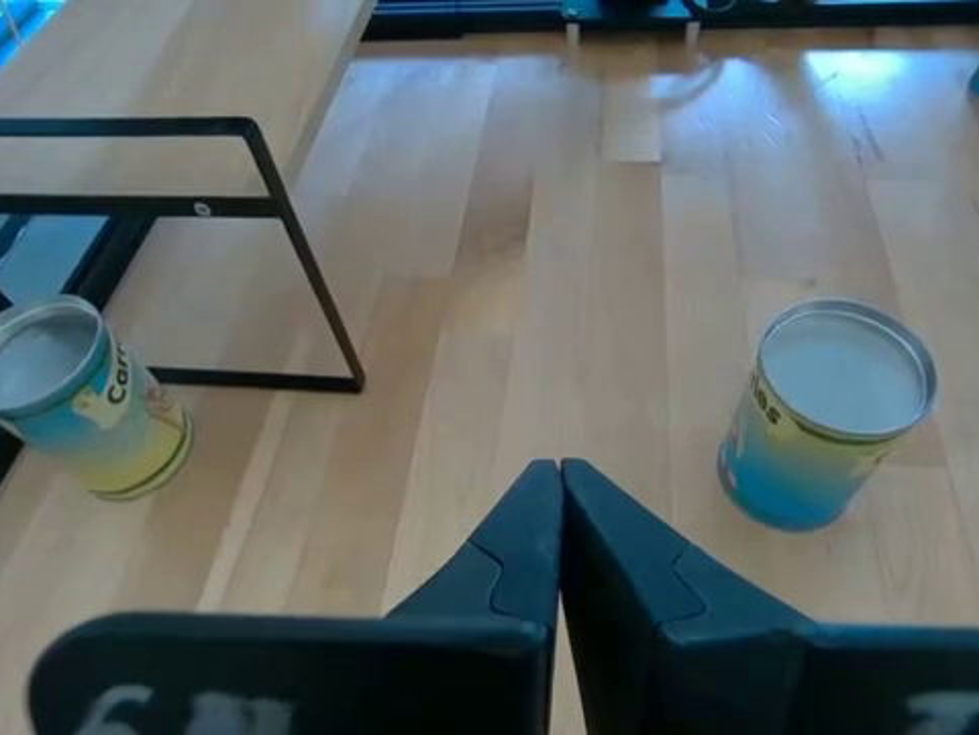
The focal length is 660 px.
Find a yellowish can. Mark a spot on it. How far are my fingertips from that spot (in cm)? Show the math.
Where the fingertips would meet: at (554, 489), depth ~ 11.0 cm
Yellowish can: at (68, 399), depth ~ 30.1 cm
Forward = object depth - fingertip depth = 30.1 - 11.0 = 19.1 cm
Right of the fingertips ~ -20.5 cm
Down from the fingertips ~ -0.8 cm
Total distance = sqrt(forward**2 + right**2 + down**2) = sqrt(19.1**2 + (-20.5)**2 + (-0.8)**2) = 28.0 cm
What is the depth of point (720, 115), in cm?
52.1
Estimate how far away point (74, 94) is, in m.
0.339
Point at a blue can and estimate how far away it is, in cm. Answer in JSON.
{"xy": [831, 415], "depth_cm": 25.7}
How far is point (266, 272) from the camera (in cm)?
46.3
